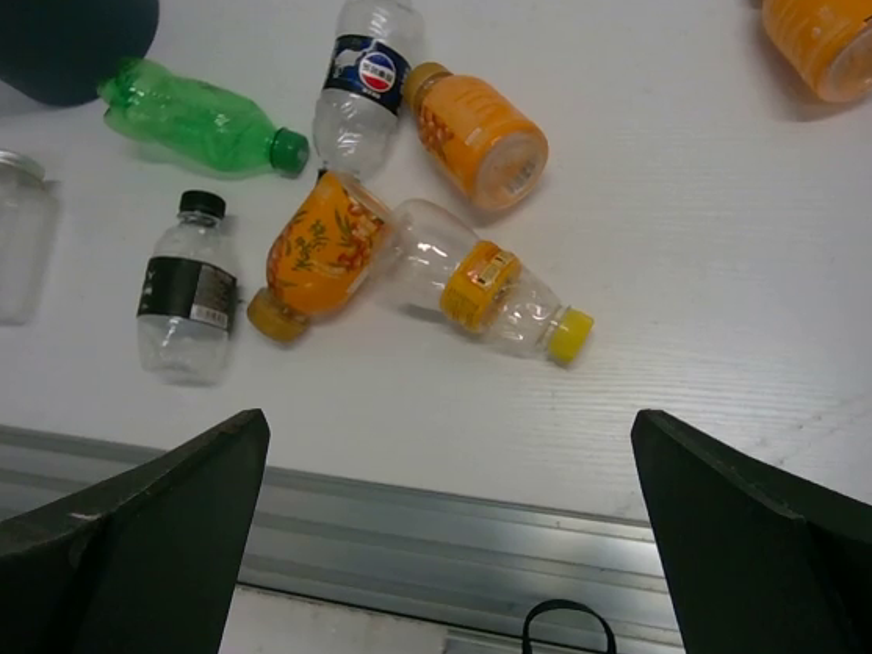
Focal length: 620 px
Centered and lined up on top of the green bottle at pixel (202,121), would the orange label at pixel (470,298) extend past both ends of it? Answer: no
Rotating the picture 90 degrees counterclockwise, which would sit farther right, the green bottle at pixel (202,121) or the orange label at pixel (470,298)? Answer: the orange label
Which edge should a side-to-side scan start from, left or right, if the orange label at pixel (470,298) is meant to come ahead of the green bottle at pixel (202,121)? Answer: right
Suppose the frame were flipped horizontally; would the green bottle at pixel (202,121) then be rightward of the dark blue label at pixel (370,69)? Answer: yes
